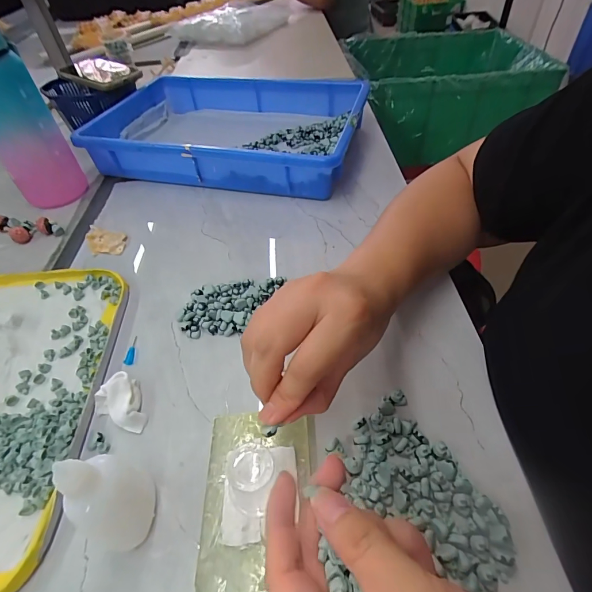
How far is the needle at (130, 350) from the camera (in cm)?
31.8
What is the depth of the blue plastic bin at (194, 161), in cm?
53.2
